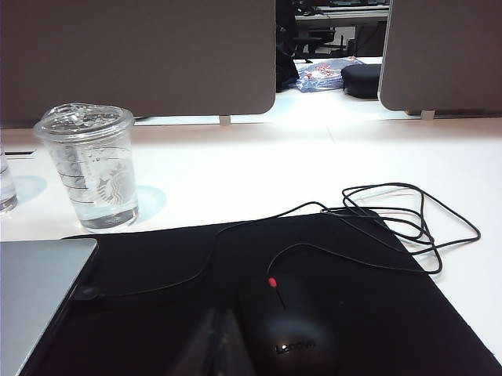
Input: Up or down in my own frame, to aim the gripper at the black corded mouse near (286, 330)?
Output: Down.
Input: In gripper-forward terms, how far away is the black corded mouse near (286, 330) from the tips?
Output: 0.093 meters.
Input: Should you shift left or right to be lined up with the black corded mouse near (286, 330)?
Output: Right.
